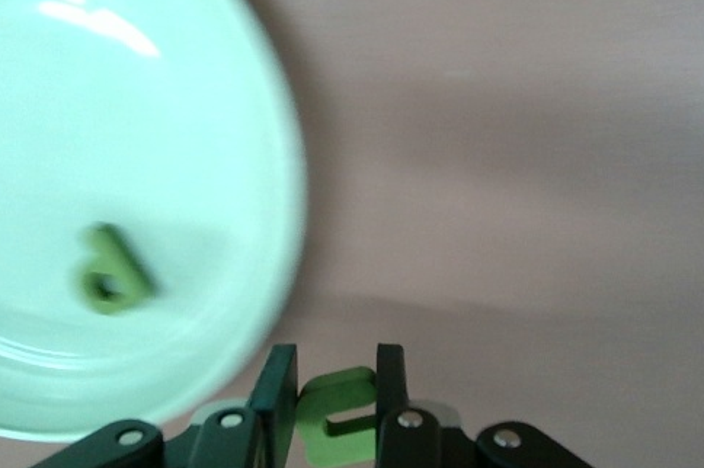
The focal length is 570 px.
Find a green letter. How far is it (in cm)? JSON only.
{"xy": [335, 406], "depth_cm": 14.7}
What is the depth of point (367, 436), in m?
0.148
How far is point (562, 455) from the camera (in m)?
0.105
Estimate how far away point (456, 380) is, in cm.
21.6
